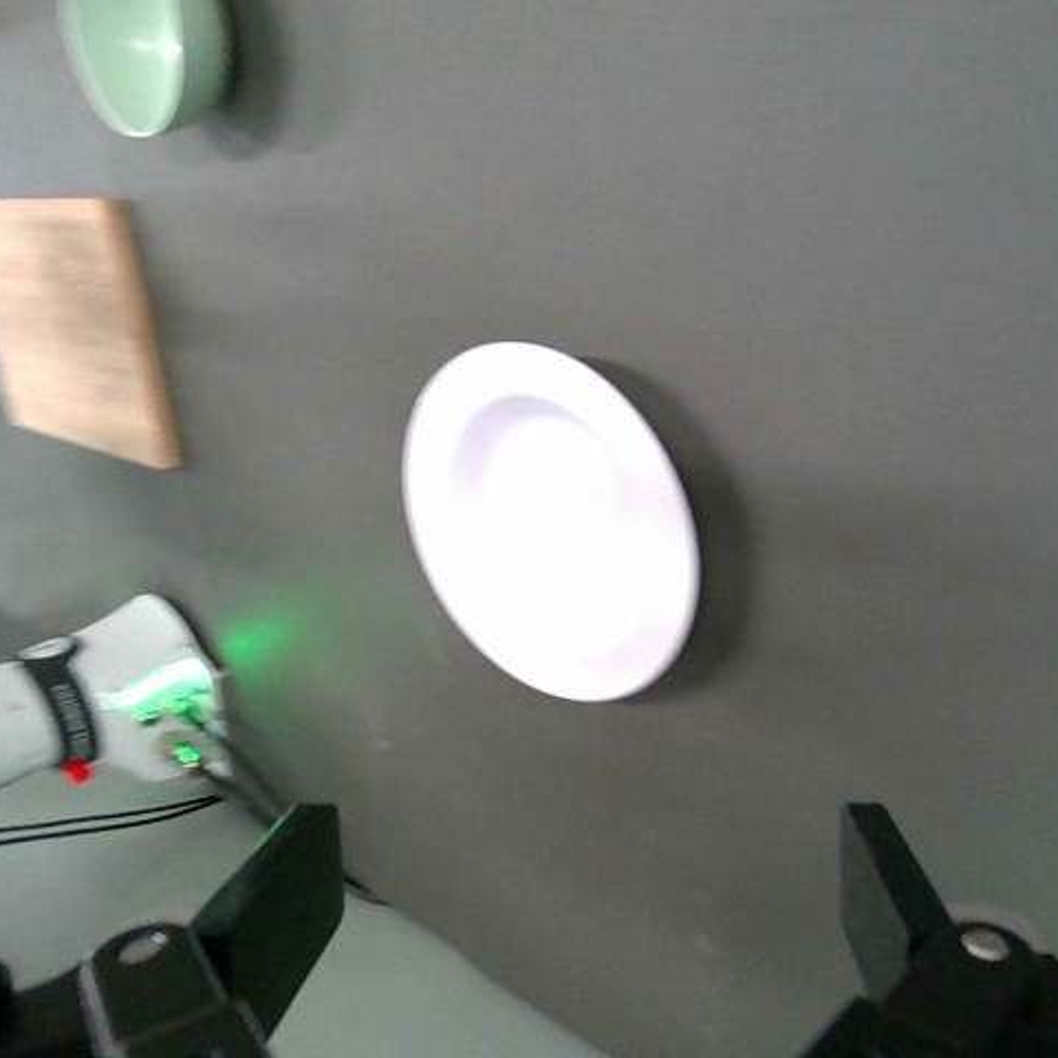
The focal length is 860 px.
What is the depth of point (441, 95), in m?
0.485
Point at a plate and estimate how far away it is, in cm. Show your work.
Position in the image: (552, 530)
Endpoints: (466, 353), (634, 691)
Size in the image = sqrt((634 - 466)**2 + (691 - 353)**2) = 377 px
True size ~ 21.6 cm
Distance = focal length * true size / size in the image = 860 * 21.6 / 377 = 49.3 cm
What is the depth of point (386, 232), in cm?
54.5
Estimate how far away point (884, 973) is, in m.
0.119
